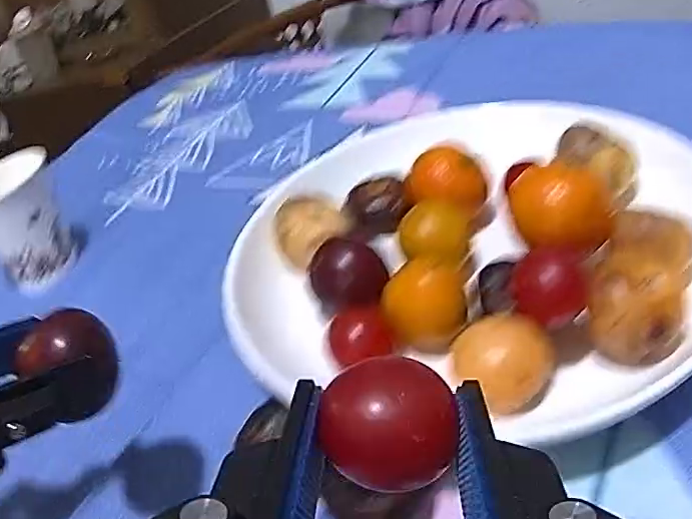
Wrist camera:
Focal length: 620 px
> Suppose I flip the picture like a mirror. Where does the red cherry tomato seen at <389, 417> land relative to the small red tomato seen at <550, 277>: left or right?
right
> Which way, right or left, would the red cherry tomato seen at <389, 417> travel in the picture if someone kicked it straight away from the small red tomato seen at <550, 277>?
left
